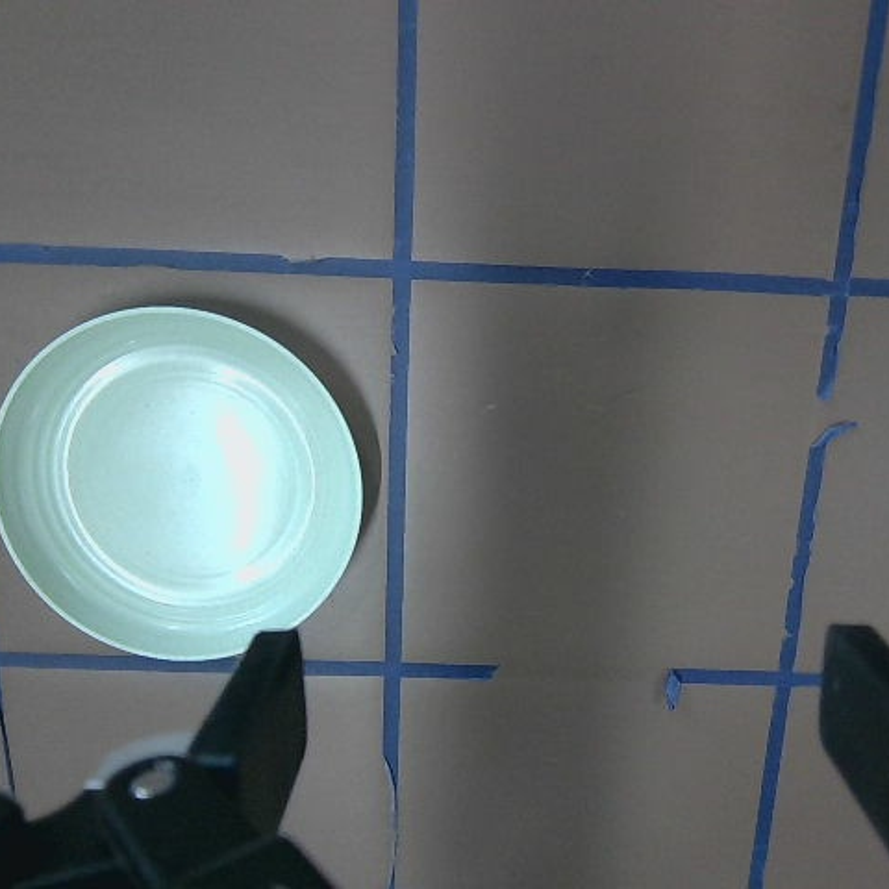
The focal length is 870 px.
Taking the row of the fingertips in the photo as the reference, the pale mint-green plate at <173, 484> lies above it.
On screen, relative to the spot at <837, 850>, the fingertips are higher.
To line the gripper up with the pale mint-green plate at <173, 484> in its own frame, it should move 199 millimeters left and 51 millimeters down.
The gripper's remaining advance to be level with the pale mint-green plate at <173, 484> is 314 millimeters.
